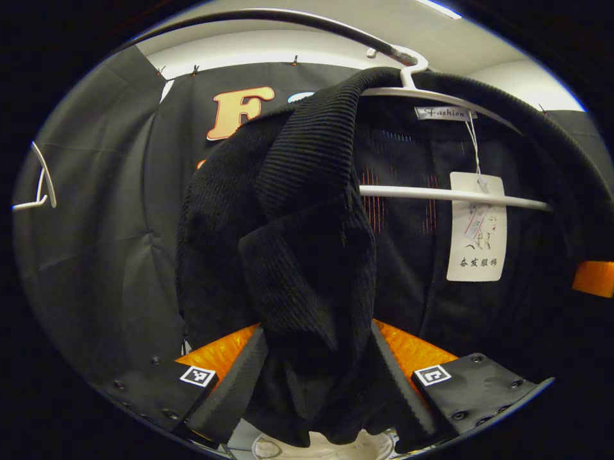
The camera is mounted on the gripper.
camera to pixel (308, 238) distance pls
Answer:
10.8 cm
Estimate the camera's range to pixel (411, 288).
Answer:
12.4 cm
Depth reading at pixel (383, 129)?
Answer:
13.4 cm
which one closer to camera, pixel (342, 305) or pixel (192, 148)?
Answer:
Pixel (342, 305)
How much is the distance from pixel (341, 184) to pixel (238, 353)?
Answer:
12.1 cm
